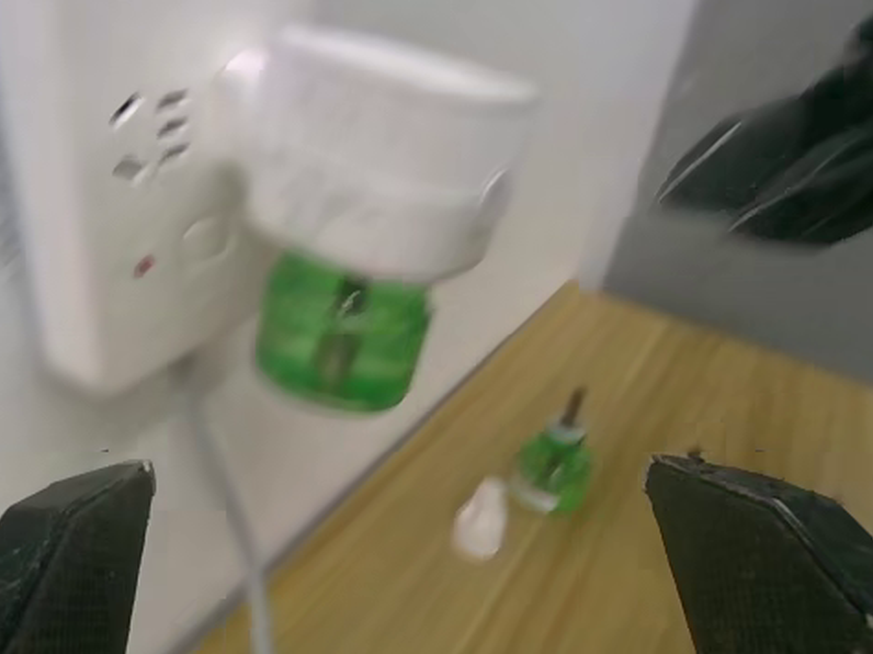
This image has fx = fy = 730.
| the small white cap at (480, 524) width | 2.6 cm |
| the small white cap at (480, 524)–the green bottle at (554, 463) distance | 6.2 cm |
| distance from camera to the small white cap at (480, 524) | 39.1 cm |
